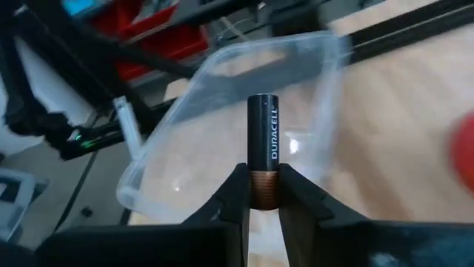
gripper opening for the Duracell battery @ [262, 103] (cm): 1.3
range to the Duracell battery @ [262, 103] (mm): 104
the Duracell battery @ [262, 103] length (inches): 1.9
